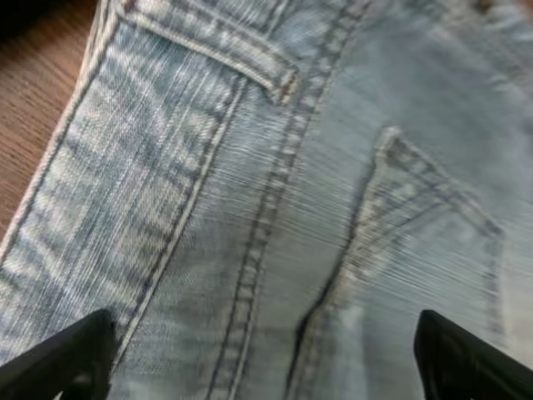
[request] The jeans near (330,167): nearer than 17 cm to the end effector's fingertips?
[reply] Yes.
